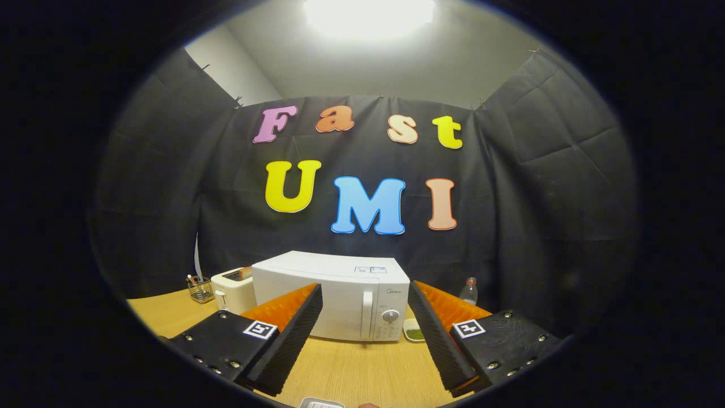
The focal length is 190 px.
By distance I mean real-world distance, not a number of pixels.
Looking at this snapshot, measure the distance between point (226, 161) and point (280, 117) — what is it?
0.454 meters

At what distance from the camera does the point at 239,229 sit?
0.797 meters

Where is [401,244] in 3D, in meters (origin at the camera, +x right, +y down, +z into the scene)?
(0.156, 0.175, 0.836)

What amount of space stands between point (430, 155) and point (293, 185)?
0.728 metres

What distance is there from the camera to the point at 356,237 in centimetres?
84.8

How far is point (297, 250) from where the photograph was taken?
0.831m

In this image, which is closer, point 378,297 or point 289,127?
point 378,297

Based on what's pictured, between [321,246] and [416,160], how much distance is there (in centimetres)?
67.9

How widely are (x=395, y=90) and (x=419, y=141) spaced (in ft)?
4.407

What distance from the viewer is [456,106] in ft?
3.220

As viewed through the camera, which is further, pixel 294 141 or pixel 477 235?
pixel 294 141

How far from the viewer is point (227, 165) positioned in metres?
0.816

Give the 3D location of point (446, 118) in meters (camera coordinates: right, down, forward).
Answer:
(0.487, -0.661, 0.941)

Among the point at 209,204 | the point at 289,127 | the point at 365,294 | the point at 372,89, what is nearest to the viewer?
the point at 365,294

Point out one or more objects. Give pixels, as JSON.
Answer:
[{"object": "wooden table", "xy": [362, 374]}]

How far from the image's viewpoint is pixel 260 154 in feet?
2.921

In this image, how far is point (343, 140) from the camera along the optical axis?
0.924 m

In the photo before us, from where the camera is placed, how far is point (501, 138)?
0.689 metres
